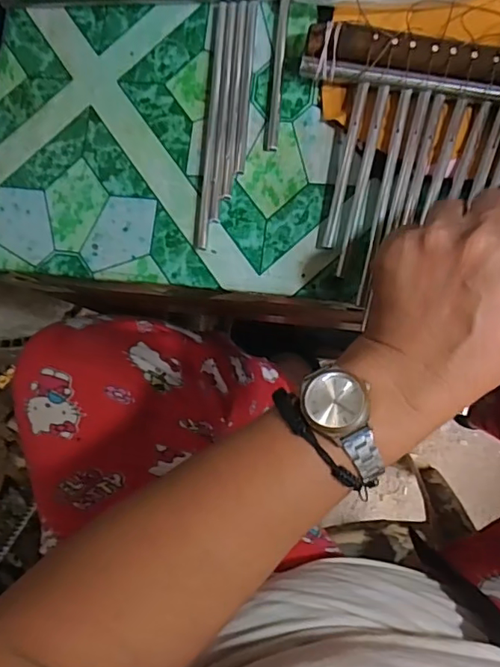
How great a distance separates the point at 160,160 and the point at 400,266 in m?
0.175

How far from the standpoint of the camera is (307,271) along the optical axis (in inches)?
12.53

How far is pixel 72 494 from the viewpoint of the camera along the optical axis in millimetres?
399

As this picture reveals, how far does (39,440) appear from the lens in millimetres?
420

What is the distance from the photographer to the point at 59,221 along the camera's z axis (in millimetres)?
345

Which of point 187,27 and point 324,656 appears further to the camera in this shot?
point 187,27

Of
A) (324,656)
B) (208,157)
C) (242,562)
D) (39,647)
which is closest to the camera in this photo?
(39,647)

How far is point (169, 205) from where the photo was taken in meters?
0.336

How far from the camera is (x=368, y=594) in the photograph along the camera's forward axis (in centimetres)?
34.3

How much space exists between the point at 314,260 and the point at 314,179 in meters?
0.051

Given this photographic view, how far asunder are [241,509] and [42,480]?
0.767ft

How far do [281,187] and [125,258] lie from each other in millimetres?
105

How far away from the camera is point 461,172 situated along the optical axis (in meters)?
0.303

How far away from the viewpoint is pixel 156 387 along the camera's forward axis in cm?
44.7

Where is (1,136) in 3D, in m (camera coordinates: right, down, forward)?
(-0.164, -0.130, 0.359)

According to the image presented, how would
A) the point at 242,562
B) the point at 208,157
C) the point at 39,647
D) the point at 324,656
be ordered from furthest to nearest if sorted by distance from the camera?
the point at 208,157 > the point at 324,656 > the point at 242,562 > the point at 39,647

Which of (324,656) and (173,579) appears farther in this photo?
(324,656)

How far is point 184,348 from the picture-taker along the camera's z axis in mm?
496

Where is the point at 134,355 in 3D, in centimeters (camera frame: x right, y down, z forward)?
(-9.6, 1.9, 45.0)

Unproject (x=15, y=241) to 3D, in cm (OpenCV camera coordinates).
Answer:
(-15.0, -5.9, 34.8)

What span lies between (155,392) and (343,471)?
0.760 feet

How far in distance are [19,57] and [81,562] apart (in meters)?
0.321
